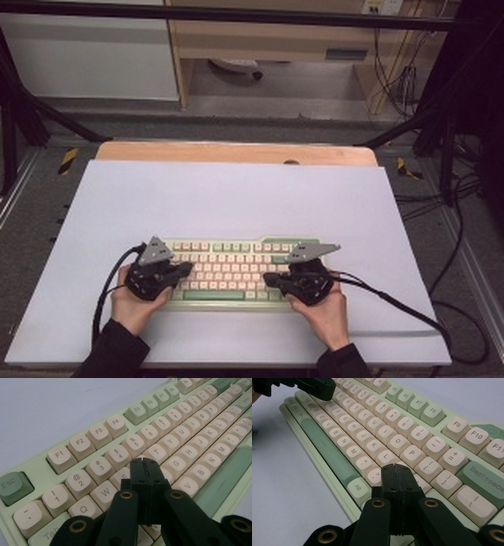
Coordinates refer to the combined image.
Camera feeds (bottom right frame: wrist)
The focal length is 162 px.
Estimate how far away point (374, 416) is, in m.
0.177
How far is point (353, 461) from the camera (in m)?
0.153
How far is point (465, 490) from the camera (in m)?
0.114
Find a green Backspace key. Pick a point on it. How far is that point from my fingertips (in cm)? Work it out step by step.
Where the fingertips would meet: at (392, 476), depth: about 11.2 cm
Green Backspace key: at (487, 484), depth: about 11.1 cm
Forward = object depth - fingertip depth = 11.1 - 11.2 = -0.1 cm
Right of the fingertips: about 6.6 cm
Down from the fingertips: about 0.6 cm
Total distance = sqrt(forward^2 + right^2 + down^2) = sqrt((-0.1)^2 + 6.6^2 + 0.6^2) = 6.6 cm
